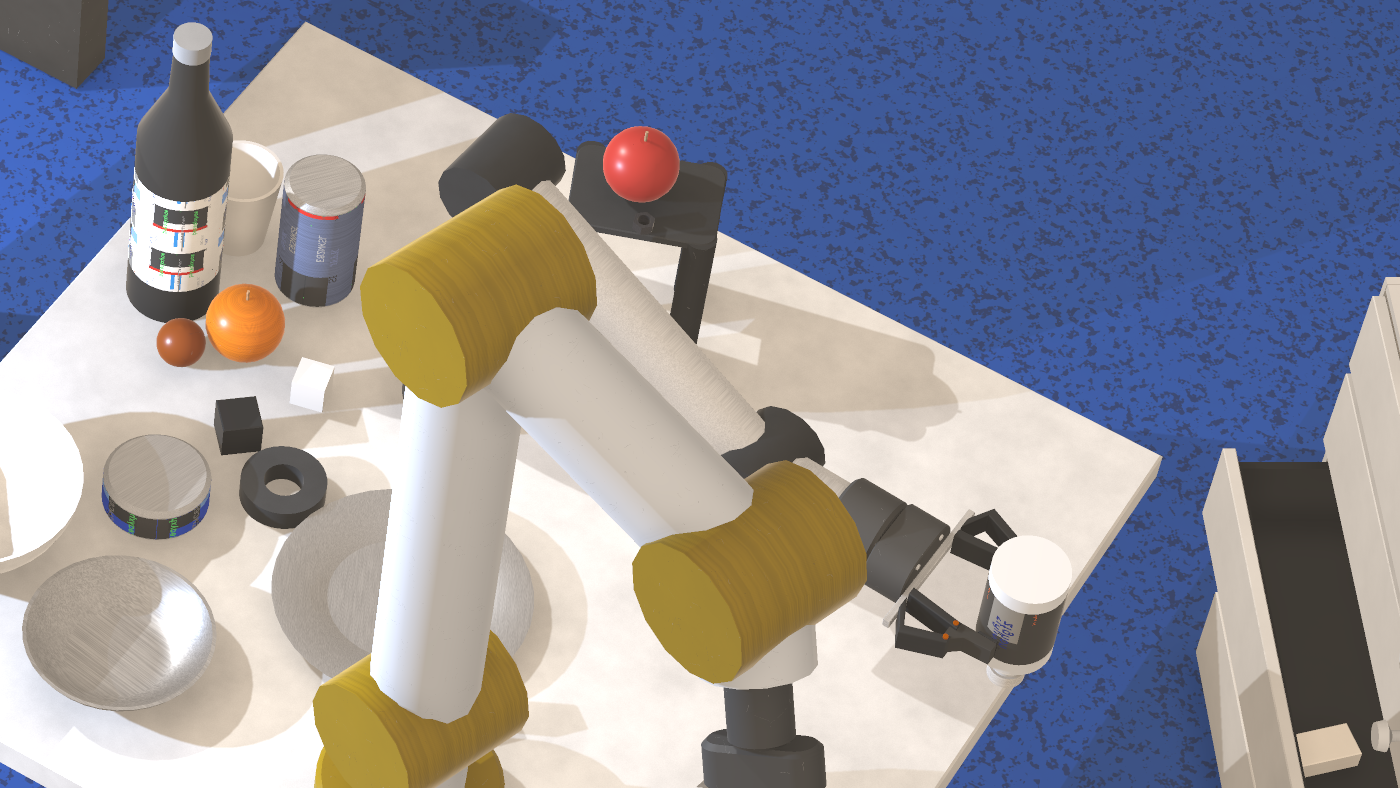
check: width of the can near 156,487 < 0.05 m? no
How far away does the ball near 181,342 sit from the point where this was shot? Around 4.36 m.
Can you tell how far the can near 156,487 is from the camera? Roughly 4.26 m from the viewpoint.
